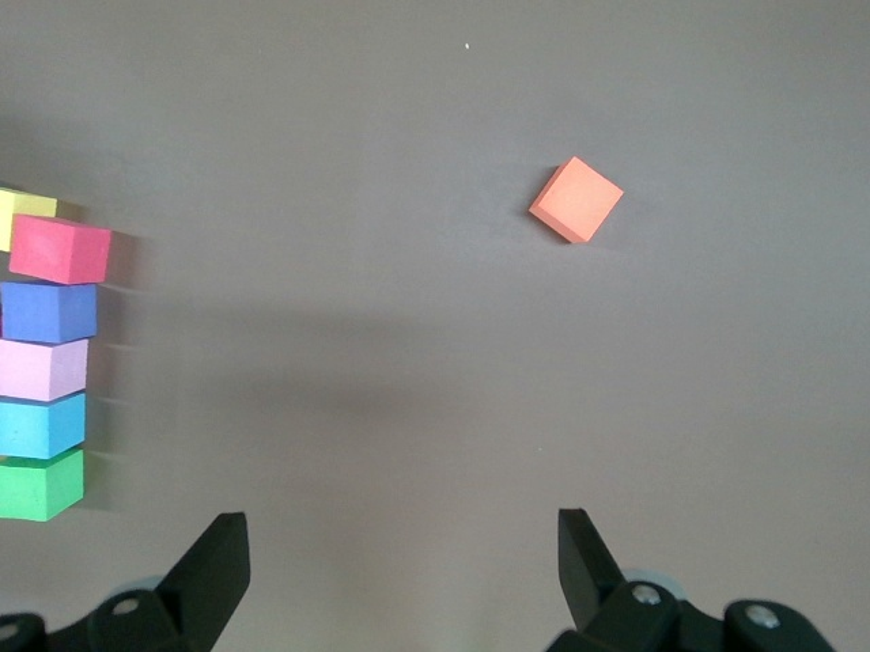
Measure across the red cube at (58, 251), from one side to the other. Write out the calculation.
True size ≈ 6.3 cm
Edge pixels: (55, 281), (63, 221)
Size in the image = sqrt((63 - 55)^2 + (281 - 221)^2) = 61 px
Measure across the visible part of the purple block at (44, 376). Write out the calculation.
True size ≈ 6.0 cm
Edge pixels: (44, 345), (44, 401)
Size in the image = 401 - 345 = 56 px
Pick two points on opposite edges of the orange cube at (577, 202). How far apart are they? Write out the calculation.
True size ≈ 6.4 cm
Edge pixels: (549, 182), (602, 220)
Size in the image = sqrt((602 - 549)^2 + (220 - 182)^2) = 65 px
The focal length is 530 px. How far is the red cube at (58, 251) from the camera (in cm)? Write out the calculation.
Depth = focal length * true size / size in the image = 530 * 6.3 / 61 = 54.7 cm
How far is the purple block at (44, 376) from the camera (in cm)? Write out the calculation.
Depth = focal length * true size / size in the image = 530 * 6.0 / 56 = 56.8 cm
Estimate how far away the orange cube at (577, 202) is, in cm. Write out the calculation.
Depth = focal length * true size / size in the image = 530 * 6.4 / 65 = 52.2 cm
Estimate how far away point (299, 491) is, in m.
0.63
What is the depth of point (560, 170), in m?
0.52
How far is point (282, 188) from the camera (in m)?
0.58
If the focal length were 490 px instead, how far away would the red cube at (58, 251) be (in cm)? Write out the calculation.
Depth = focal length * true size / size in the image = 490 * 6.3 / 61 = 50.6 cm
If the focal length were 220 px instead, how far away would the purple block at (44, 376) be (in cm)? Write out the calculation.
Depth = focal length * true size / size in the image = 220 * 6.0 / 56 = 23.6 cm
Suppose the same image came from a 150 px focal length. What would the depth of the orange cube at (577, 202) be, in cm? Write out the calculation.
Depth = focal length * true size / size in the image = 150 * 6.4 / 65 = 14.8 cm
